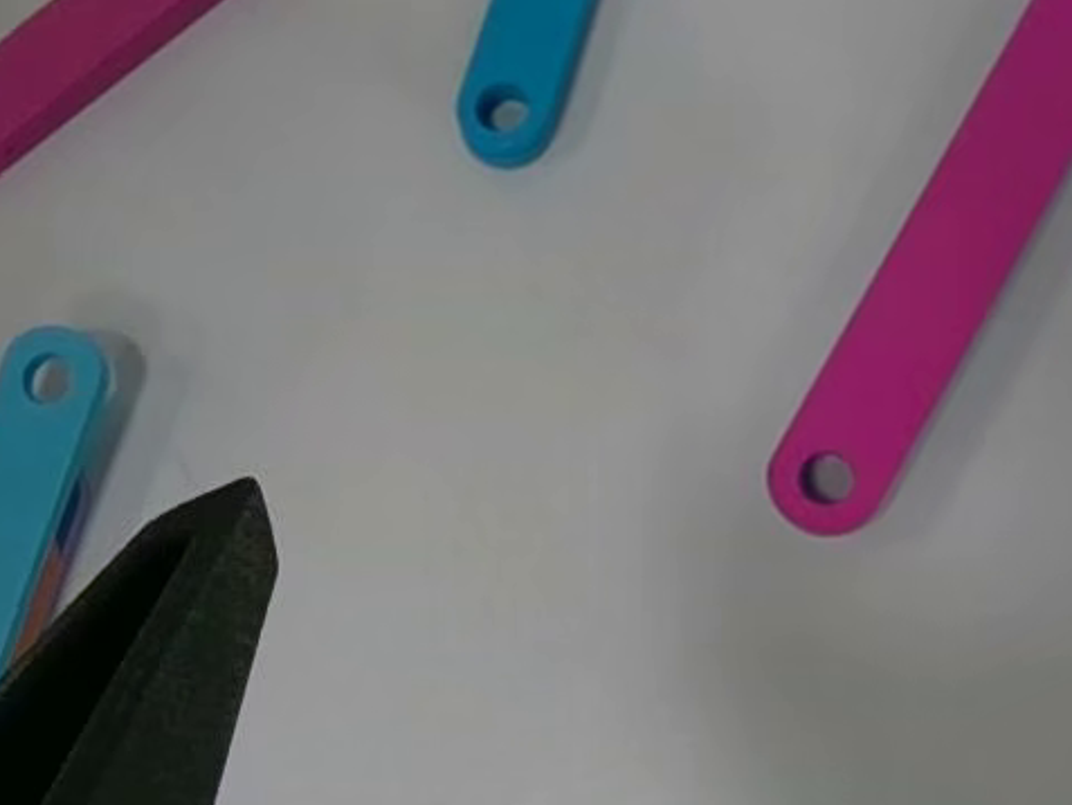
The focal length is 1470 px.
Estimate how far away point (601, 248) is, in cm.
26.9
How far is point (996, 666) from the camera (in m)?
0.247
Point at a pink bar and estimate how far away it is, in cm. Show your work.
Location: (980, 205)
Edges: (928, 180), (1032, 238)
Size in pixels = √((1032 - 928)² + (238 - 180)²) = 119 px
True size ≈ 2.0 cm
Depth = focal length × true size / size in pixels = 1470 × 2.0 / 119 = 24.7 cm
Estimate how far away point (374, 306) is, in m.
0.271
